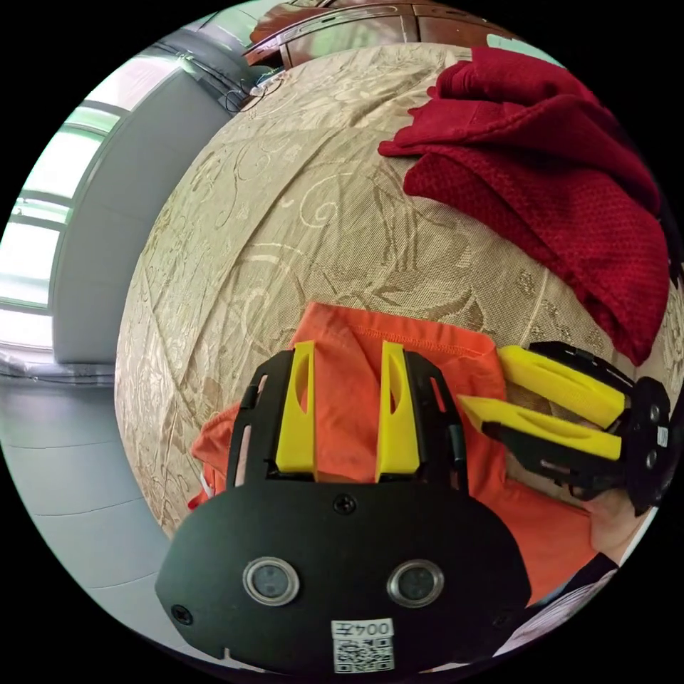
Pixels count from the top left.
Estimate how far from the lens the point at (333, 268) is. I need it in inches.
Approx. 8.6 inches.
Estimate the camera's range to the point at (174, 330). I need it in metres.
Approx. 0.375 metres.
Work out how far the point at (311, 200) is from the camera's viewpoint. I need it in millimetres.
Approx. 231 millimetres.
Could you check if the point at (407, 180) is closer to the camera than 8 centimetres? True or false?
False.
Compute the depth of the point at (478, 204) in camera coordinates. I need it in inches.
Approx. 5.3 inches.
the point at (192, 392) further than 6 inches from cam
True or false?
True.
